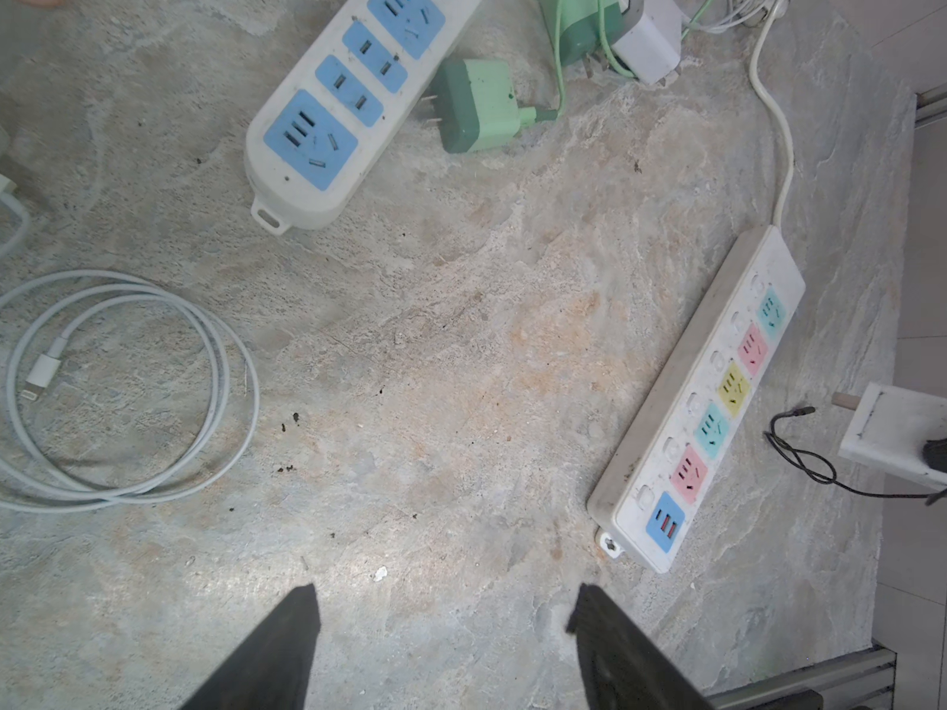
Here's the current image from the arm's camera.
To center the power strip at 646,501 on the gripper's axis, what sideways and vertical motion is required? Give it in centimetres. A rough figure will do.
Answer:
15 centimeters to the right, 12 centimeters down
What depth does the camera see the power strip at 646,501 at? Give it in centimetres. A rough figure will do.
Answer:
29 centimeters
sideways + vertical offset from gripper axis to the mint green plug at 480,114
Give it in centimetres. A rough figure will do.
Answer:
2 centimeters to the right, 11 centimeters up
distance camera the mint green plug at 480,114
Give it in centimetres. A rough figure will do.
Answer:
23 centimeters
